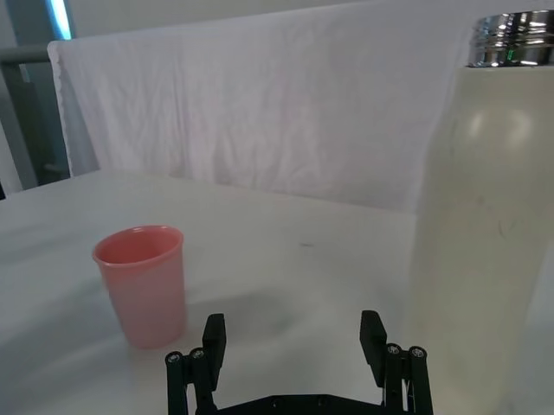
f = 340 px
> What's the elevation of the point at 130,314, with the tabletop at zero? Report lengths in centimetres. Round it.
The point at 130,314 is 4 cm above the tabletop.
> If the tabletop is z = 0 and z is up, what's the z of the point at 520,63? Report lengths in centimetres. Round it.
Relative to the tabletop, the height of the point at 520,63 is 20 cm.
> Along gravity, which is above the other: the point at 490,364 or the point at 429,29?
Of the point at 490,364 and the point at 429,29, the point at 429,29 is higher.
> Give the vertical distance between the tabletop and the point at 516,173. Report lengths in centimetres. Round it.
The point at 516,173 is 16 cm above the tabletop.
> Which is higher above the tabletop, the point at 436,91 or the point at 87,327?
The one that's higher is the point at 436,91.
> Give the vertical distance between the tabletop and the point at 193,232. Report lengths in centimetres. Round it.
Measured up from the tabletop, the point at 193,232 is at 0 cm.
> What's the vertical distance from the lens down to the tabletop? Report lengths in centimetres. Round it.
The lens's height over the tabletop is 20 cm.
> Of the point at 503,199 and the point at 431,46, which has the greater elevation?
The one that's higher is the point at 431,46.
